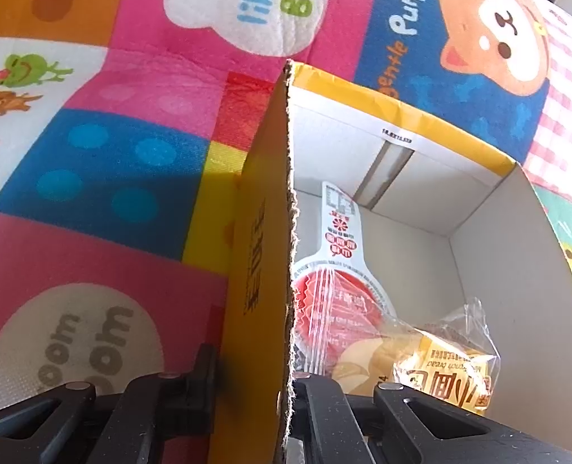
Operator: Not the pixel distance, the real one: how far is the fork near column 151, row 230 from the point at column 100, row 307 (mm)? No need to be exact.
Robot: This photo doesn't show any fork.
Operator: Camera-to-point at column 243, row 354 range (mm)? No need to be exact.
Robot: 121 millimeters
Operator: Estimate depth: the wrapped bun near column 437, row 362. Measure in mm. No need to be exact.
Robot: 137 millimeters
